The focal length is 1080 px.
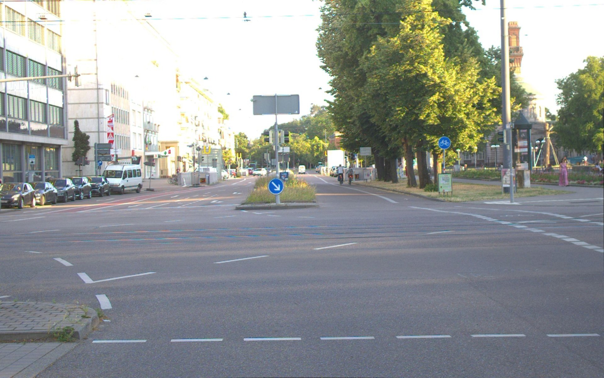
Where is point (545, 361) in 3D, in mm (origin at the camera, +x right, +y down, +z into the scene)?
(2019, 1441, 8867)

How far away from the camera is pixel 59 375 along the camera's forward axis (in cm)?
838

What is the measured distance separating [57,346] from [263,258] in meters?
8.72

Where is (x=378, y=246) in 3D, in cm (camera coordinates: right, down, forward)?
(148, 115, 2033)

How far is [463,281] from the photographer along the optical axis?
584 inches

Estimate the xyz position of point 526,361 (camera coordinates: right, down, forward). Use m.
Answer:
(1.86, 1.43, 8.84)

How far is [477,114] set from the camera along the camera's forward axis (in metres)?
60.0

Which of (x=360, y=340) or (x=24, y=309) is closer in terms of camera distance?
(x=360, y=340)

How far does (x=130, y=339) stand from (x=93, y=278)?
5.78 meters

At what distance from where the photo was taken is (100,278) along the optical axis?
51.6ft

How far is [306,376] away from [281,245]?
1264 centimetres

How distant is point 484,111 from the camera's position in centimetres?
5966

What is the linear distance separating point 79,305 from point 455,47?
187 ft

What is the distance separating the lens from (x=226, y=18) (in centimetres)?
2631

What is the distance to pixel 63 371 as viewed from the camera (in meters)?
8.48

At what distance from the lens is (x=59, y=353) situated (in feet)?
30.2

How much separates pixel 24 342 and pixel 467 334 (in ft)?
13.6

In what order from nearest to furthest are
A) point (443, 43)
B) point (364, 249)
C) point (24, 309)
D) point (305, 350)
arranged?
point (305, 350) < point (24, 309) < point (364, 249) < point (443, 43)

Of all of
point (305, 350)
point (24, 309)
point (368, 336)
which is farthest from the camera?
point (24, 309)

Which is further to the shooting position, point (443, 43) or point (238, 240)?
point (443, 43)

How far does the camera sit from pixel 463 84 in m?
59.2

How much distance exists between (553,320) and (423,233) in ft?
39.2
